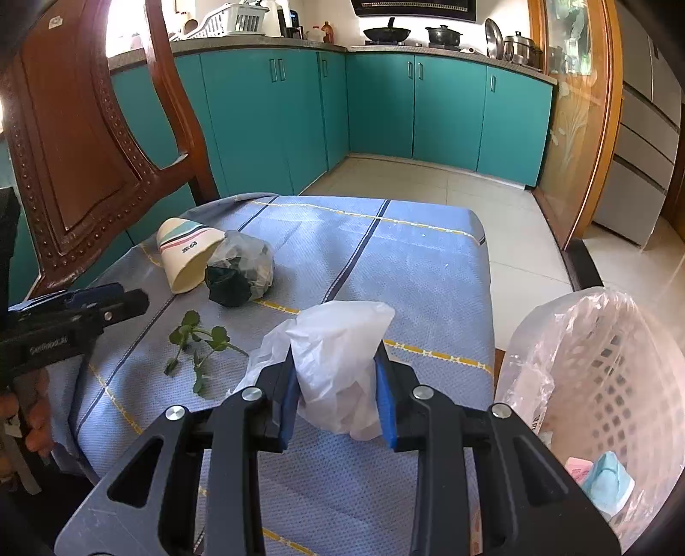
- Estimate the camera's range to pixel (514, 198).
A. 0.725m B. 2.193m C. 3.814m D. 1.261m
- D. 1.261m
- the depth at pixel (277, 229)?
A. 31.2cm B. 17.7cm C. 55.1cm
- A. 31.2cm
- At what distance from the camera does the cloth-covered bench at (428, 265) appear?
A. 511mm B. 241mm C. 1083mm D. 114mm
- B. 241mm
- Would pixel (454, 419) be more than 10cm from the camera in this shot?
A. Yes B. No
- B. No
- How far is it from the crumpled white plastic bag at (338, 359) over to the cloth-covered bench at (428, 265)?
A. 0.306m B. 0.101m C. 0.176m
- C. 0.176m
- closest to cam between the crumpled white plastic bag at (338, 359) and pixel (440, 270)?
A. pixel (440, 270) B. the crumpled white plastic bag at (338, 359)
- B. the crumpled white plastic bag at (338, 359)
